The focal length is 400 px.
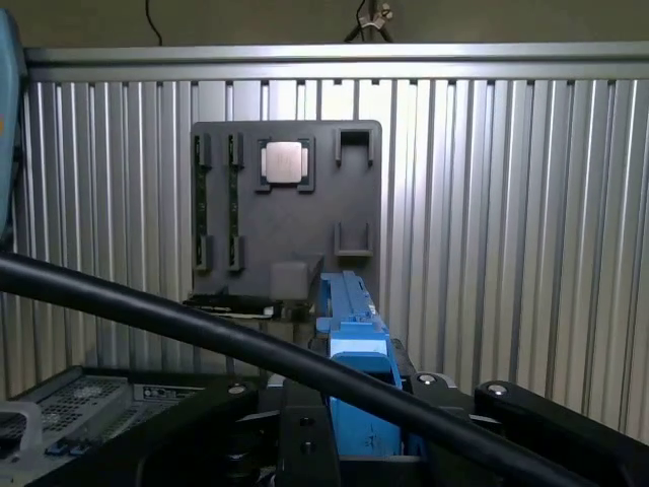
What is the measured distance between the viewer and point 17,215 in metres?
0.47

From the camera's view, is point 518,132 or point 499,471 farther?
point 518,132

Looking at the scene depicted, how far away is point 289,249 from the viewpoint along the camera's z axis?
17.22 inches

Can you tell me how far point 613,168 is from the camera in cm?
41.5

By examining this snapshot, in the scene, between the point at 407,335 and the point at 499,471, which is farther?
the point at 407,335

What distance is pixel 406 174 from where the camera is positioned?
1.408ft

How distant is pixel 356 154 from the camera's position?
42.6 centimetres

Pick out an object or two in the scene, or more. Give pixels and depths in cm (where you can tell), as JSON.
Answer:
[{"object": "grey parts holder", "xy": [286, 203], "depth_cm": 43.5}, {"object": "black cable", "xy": [203, 325]}]

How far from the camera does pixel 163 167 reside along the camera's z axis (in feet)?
1.48

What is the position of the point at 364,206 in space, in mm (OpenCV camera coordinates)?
(43, -44, 430)

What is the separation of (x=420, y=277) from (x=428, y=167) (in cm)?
11.9

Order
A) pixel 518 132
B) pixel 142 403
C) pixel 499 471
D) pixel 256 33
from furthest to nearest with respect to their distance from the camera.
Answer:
pixel 256 33, pixel 142 403, pixel 518 132, pixel 499 471

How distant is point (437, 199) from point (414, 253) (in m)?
0.06

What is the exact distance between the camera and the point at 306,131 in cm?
42.5

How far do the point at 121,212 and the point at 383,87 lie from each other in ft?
1.07

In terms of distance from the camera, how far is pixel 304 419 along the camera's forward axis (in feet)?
0.29

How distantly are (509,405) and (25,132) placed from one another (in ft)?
1.82

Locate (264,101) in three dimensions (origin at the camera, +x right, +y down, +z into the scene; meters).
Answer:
(-0.066, -0.160, 0.437)
